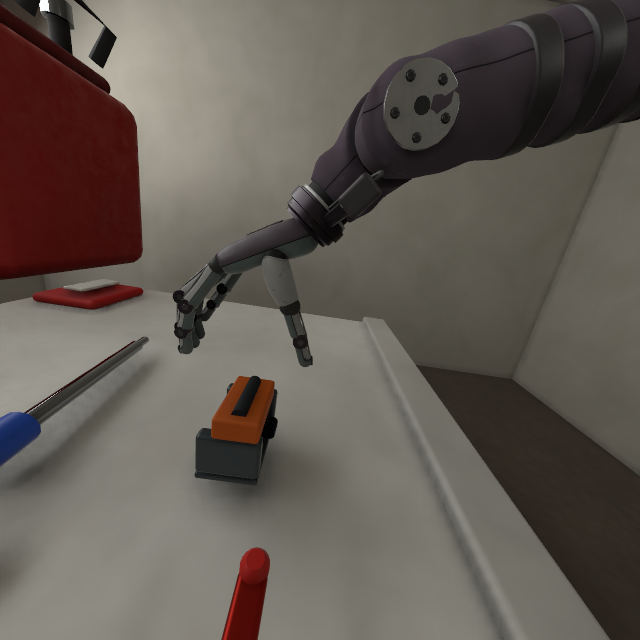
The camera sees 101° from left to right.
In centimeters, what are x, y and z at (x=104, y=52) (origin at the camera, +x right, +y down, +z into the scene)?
(-86.1, -106.9, 105.6)

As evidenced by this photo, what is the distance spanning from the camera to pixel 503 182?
205.0 centimetres

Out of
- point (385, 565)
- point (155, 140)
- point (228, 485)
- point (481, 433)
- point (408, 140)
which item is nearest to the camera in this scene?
point (408, 140)

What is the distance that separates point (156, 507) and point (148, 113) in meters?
2.642

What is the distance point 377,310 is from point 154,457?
7.140ft

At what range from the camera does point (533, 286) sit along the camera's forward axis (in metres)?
2.287

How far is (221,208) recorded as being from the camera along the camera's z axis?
2.143 meters

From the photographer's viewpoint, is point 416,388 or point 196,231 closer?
point 416,388

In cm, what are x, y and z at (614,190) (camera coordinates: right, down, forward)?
(210.3, -92.5, 188.7)

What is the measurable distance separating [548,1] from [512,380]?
9.190ft

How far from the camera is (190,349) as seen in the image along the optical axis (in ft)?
0.963

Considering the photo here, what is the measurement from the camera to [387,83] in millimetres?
168

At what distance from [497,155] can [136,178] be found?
1.666 meters

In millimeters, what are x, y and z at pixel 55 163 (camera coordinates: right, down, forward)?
(-940, -556, 939)

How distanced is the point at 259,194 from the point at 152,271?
1154 mm

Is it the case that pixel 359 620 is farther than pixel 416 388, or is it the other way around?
pixel 416 388

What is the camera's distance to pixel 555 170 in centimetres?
202.0

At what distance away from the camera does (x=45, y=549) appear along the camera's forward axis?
0.781 ft

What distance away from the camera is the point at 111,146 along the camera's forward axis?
1161 millimetres

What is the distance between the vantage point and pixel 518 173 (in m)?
2.030

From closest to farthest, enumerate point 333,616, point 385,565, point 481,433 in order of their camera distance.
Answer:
point 333,616, point 385,565, point 481,433

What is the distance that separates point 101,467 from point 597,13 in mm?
574
